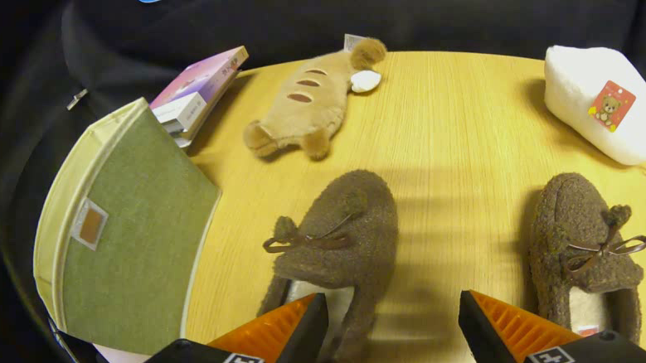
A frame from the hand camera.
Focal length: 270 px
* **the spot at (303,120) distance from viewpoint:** 12.5 inches.
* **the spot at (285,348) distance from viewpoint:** 3.5 inches.
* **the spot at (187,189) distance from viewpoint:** 11.3 inches.
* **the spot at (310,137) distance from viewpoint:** 12.6 inches.
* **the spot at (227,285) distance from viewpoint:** 10.3 inches.
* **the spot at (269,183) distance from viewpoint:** 13.1 inches.
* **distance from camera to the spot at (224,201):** 13.4 inches.
